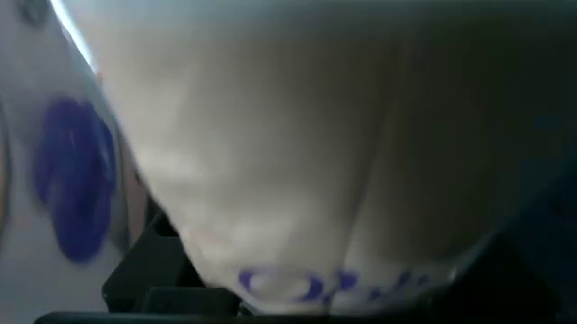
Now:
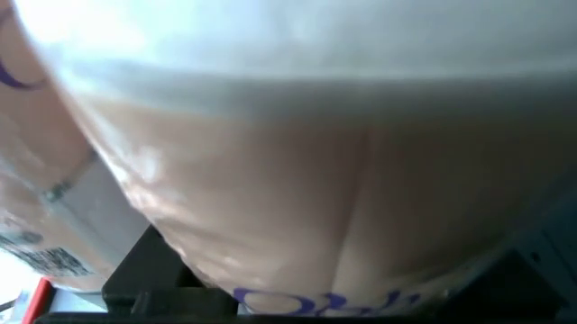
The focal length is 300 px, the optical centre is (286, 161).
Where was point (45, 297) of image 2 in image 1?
out of view
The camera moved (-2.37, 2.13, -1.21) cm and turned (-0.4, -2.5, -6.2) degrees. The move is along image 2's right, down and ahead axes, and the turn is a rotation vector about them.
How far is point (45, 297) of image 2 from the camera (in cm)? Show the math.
Match in image 1: out of view, so can't triangulate
Depth ≈ 19.2 cm
